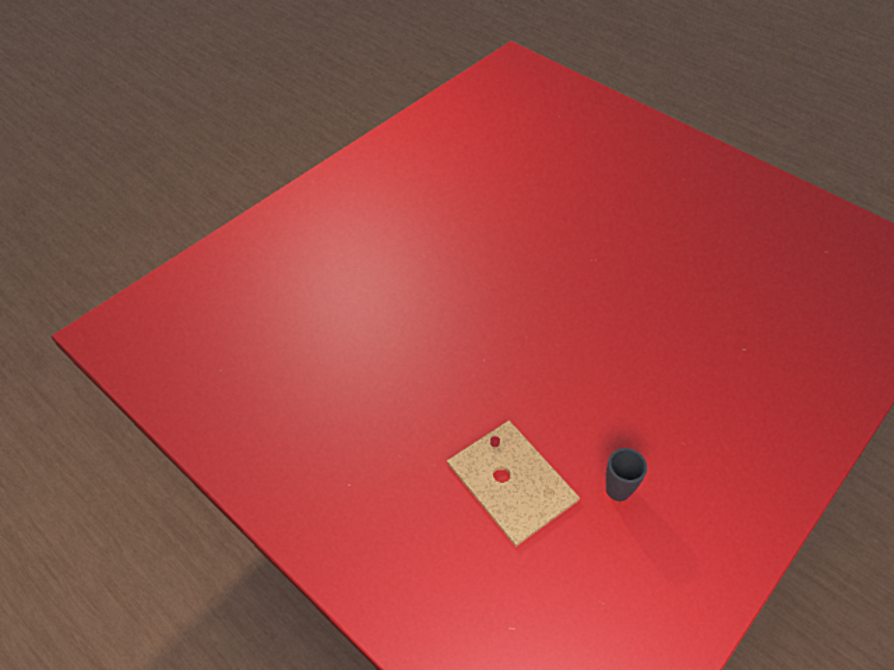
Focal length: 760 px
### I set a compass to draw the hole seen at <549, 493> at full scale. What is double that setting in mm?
15

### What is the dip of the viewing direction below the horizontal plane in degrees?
52

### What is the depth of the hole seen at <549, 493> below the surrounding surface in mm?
5

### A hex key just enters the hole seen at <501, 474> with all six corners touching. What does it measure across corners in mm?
24

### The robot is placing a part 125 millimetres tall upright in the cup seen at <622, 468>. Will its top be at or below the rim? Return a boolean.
false

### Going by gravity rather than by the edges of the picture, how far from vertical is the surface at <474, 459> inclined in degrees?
90

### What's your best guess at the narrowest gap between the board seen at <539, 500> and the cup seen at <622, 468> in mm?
36

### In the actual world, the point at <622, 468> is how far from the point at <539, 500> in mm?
115

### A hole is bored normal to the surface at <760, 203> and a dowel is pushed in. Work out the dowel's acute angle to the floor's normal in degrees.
0

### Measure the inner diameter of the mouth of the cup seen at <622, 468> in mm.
41

